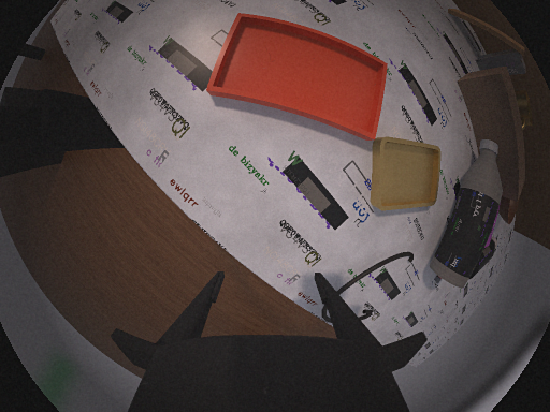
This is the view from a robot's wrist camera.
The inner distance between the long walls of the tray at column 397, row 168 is 0.056 meters.
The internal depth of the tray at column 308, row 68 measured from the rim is 0.009 meters.
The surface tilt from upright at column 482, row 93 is 0°.
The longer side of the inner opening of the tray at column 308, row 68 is 0.124 meters.
